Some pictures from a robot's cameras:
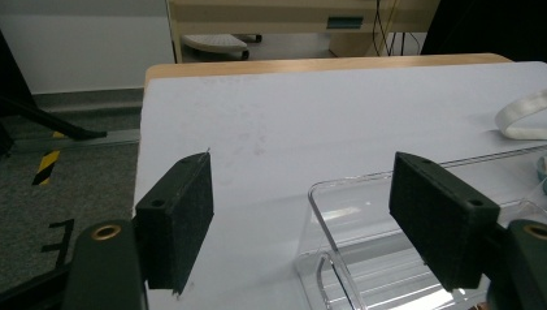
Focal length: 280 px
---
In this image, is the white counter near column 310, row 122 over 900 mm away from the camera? No
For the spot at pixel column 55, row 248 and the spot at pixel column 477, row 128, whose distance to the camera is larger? The spot at pixel column 55, row 248
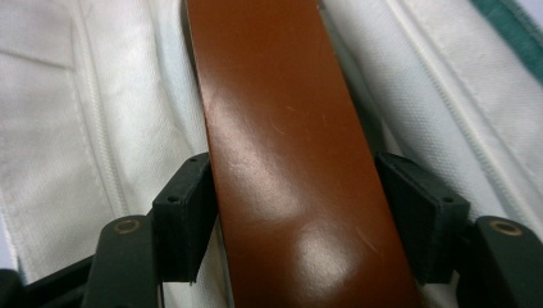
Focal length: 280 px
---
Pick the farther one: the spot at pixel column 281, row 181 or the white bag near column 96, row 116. The white bag near column 96, row 116
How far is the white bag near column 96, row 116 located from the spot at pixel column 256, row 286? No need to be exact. 125 mm
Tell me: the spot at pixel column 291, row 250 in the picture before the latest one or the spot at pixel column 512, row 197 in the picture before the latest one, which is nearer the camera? The spot at pixel column 291, row 250 in the picture before the latest one
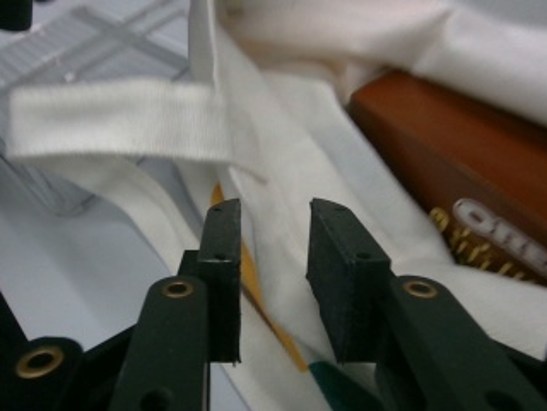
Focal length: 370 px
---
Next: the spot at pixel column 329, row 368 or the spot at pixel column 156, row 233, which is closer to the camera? The spot at pixel column 329, row 368
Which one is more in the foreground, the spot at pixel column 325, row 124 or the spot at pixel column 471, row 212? The spot at pixel column 471, row 212
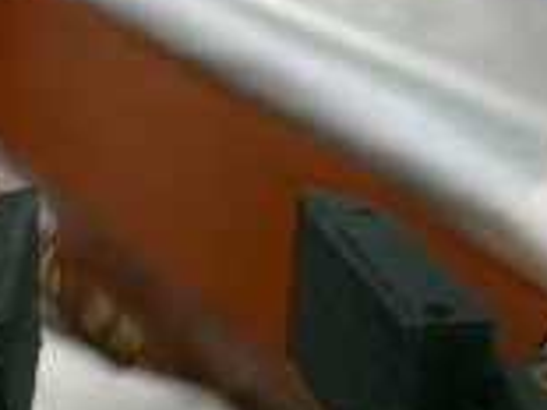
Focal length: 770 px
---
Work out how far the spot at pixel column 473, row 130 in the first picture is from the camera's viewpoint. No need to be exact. 368 mm
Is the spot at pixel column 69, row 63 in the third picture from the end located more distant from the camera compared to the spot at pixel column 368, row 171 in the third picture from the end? Yes
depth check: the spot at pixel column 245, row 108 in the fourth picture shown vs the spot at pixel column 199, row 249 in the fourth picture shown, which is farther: The spot at pixel column 245, row 108 in the fourth picture shown
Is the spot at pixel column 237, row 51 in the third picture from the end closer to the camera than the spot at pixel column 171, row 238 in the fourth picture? Yes
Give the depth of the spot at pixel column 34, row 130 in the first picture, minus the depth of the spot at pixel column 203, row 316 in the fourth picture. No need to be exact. 1031 mm
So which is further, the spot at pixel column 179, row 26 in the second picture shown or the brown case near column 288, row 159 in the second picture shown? The spot at pixel column 179, row 26 in the second picture shown
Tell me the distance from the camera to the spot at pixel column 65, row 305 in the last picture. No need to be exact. 173 mm
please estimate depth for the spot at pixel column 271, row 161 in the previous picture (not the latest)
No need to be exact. 166 mm
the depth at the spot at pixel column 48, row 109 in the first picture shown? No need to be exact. 1299 mm
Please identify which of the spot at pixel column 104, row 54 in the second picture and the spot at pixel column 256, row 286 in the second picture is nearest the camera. The spot at pixel column 256, row 286 in the second picture
